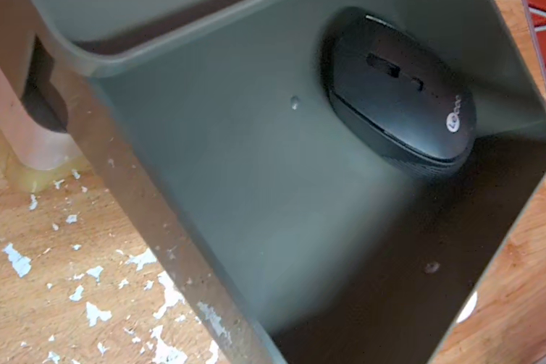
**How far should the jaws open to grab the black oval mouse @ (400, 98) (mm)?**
58mm

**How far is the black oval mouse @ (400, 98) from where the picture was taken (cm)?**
24.2cm

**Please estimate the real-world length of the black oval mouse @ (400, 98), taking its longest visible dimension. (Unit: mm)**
91mm

